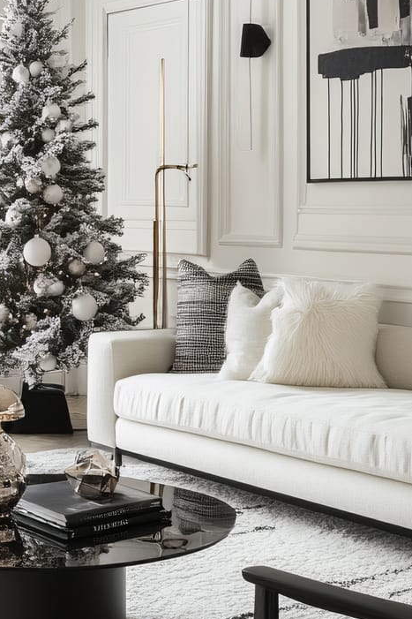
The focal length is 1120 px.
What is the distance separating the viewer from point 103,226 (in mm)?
5421

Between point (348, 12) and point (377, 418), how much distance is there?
2087 mm

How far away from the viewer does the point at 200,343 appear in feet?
16.2

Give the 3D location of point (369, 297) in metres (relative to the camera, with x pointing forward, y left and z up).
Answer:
(4.63, -0.67, 0.05)

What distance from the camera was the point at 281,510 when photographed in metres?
4.26

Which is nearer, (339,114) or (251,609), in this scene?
(251,609)

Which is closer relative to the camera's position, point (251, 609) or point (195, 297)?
point (251, 609)

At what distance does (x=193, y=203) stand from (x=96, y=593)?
11.0 ft

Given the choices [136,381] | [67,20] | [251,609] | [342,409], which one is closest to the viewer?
[251,609]

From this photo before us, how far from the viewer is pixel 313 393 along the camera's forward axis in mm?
4307

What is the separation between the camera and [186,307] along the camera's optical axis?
16.6 feet

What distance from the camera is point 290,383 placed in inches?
177

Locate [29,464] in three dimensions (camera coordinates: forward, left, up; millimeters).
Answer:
(4745, 742, -650)

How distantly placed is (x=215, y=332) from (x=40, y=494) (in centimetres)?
207

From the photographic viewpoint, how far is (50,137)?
17.5 feet

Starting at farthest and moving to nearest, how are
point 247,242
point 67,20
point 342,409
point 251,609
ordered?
point 67,20 → point 247,242 → point 342,409 → point 251,609

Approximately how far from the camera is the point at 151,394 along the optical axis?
15.0 ft

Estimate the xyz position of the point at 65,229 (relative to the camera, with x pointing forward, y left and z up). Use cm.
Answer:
(539, 68, 39)

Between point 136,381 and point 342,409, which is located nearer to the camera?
point 342,409

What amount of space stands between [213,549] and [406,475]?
0.69 m

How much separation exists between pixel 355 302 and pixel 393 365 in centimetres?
30

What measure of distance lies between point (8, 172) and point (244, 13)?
4.68 ft

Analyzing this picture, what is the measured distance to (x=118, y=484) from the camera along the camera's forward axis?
126 inches
